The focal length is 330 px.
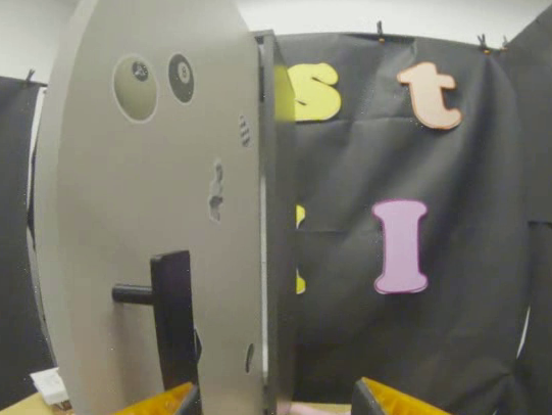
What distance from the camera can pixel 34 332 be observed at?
40.58 inches

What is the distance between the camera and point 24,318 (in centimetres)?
101.5

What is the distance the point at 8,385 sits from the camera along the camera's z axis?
833mm

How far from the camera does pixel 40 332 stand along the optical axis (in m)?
1.054

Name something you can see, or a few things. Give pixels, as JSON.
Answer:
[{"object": "open shoe cabinet door", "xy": [152, 294]}]

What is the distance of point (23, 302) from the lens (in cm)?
103.3

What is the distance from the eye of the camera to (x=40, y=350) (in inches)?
40.36
